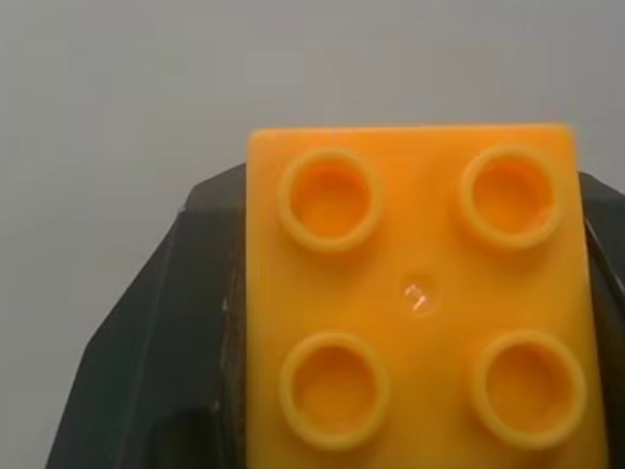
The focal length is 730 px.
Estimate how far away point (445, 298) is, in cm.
7.0
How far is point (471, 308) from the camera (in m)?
0.070
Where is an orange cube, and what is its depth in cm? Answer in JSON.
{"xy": [423, 346], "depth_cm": 6.9}
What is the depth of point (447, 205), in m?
0.071
